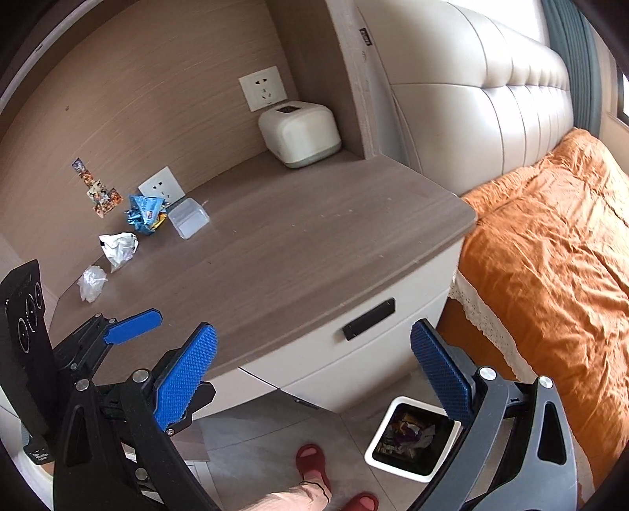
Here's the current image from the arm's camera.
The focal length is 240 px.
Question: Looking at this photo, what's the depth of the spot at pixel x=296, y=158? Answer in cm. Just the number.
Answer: 37.9

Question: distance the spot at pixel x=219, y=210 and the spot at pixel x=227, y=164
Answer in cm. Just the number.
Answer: 17.5

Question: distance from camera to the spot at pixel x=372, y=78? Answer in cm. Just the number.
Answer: 42.6

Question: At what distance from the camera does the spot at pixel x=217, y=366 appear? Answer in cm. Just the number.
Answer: 19.5

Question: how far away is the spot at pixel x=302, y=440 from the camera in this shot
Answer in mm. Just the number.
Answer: 732

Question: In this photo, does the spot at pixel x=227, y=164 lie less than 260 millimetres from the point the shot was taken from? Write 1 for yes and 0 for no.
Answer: 0

